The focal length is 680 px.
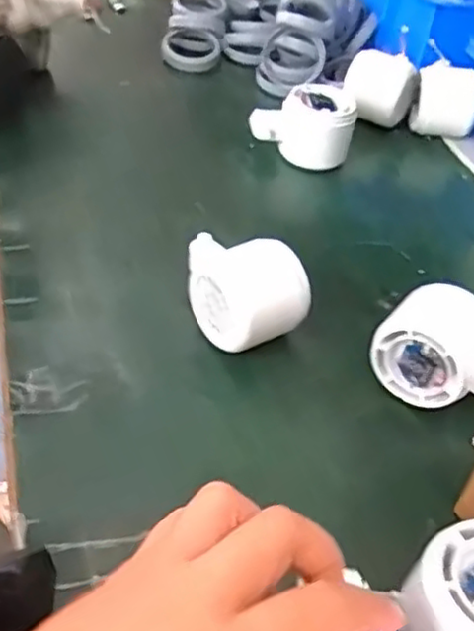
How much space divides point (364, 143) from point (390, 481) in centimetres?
35.9

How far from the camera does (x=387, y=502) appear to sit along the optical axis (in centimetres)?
34.2

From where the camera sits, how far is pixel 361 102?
584mm

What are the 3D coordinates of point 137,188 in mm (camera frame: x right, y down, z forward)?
(-77, -99, 536)

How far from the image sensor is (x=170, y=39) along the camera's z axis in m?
0.699

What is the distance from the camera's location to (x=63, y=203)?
20.74 inches

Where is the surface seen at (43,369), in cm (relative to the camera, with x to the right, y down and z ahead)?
(-11.0, 3.1, 38.6)

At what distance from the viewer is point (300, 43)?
2.242 feet

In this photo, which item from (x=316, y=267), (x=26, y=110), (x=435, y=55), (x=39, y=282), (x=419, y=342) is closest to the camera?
(x=419, y=342)

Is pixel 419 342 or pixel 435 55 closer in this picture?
pixel 419 342

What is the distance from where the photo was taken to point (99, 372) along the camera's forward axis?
0.389m

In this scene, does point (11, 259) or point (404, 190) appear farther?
point (404, 190)

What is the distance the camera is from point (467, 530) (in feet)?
0.936

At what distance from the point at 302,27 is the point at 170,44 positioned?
0.437 ft

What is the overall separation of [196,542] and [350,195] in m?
0.398

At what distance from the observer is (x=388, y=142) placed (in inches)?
24.71

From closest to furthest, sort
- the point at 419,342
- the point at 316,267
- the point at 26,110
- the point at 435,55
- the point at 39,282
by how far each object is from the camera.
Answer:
the point at 419,342, the point at 39,282, the point at 316,267, the point at 26,110, the point at 435,55

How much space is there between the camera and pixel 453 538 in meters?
0.282

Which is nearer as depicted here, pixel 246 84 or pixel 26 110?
pixel 26 110

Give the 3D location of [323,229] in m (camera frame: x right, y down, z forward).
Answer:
(0.067, -0.066, 0.534)

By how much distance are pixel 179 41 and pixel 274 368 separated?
432 millimetres

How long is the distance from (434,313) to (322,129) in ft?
0.752

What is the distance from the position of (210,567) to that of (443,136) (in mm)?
527
